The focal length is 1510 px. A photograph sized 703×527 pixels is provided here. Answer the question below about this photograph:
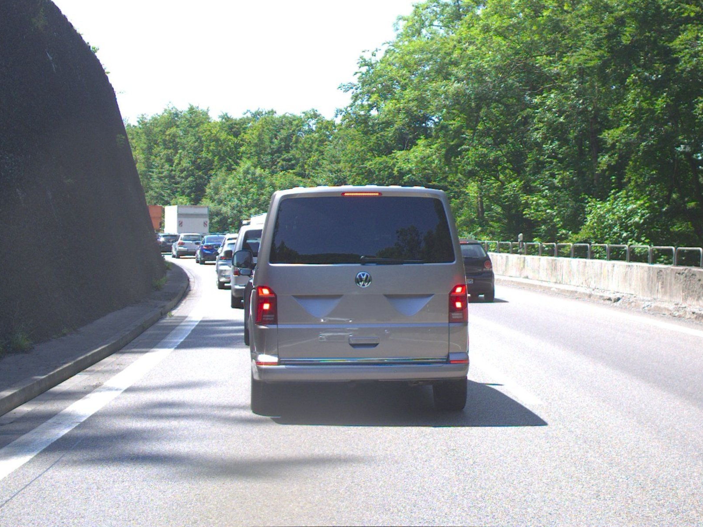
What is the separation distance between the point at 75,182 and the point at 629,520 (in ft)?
62.4

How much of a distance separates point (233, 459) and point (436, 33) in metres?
71.2

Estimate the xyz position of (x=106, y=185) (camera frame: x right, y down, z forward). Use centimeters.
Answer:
(-494, -157, 3036)

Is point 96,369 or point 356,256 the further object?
point 96,369

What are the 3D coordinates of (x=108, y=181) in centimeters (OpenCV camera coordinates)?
(-505, -170, 3134)

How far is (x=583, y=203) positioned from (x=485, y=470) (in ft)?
155

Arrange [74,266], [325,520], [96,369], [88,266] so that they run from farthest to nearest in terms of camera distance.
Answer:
[88,266], [74,266], [96,369], [325,520]

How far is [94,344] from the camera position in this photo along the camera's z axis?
63.1 ft

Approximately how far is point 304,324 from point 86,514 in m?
4.12

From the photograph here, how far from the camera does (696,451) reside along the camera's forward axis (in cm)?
1089

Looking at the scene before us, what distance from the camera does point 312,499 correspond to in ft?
28.3

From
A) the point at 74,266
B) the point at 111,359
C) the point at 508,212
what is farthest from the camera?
the point at 508,212

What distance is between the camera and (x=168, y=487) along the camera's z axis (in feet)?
30.0

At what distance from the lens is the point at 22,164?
21.2m

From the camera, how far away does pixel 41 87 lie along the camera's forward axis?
82.8 ft

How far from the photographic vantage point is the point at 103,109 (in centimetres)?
3506

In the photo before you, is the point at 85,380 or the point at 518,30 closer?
the point at 85,380

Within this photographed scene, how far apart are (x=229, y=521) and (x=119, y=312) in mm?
18906

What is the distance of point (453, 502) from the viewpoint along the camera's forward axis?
28.4ft

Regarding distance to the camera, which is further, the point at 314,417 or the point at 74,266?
the point at 74,266

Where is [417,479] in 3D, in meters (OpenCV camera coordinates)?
(0.41, 1.35, 9.48)

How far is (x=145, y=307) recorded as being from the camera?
94.0 ft

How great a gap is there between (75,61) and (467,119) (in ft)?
155
